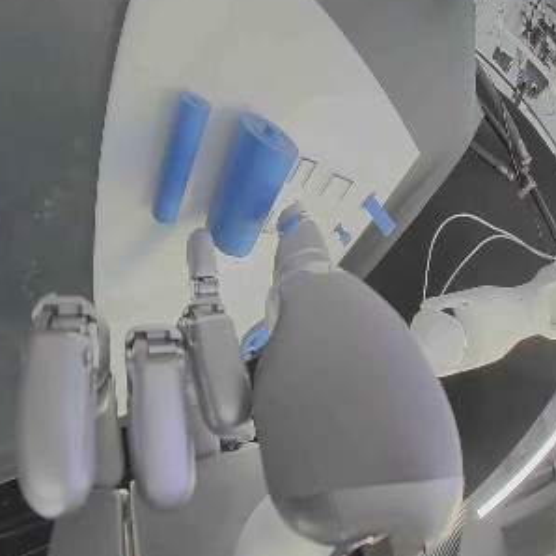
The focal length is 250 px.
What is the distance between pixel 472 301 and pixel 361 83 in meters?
0.363

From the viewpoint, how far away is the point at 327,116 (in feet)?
0.526

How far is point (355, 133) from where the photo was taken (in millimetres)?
194

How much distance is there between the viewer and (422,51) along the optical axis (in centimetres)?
17.4

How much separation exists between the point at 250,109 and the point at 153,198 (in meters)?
0.061

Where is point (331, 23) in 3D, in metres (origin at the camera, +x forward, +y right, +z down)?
(0.110, 0.030, -0.110)

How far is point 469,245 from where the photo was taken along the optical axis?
24.27 inches

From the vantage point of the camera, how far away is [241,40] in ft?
0.299

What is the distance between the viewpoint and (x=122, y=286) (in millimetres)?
141

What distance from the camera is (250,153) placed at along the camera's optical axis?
110 millimetres

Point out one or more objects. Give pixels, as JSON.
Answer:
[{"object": "thick blue cylinder", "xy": [252, 183]}]

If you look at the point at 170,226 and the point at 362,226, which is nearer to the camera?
the point at 170,226

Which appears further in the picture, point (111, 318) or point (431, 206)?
point (431, 206)

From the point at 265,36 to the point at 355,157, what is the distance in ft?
0.480

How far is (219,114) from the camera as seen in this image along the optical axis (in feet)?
0.363

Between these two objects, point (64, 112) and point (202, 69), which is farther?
point (202, 69)

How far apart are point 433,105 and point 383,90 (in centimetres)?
14.6

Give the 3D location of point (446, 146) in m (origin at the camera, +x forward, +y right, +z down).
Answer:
(0.418, 0.336, -0.212)
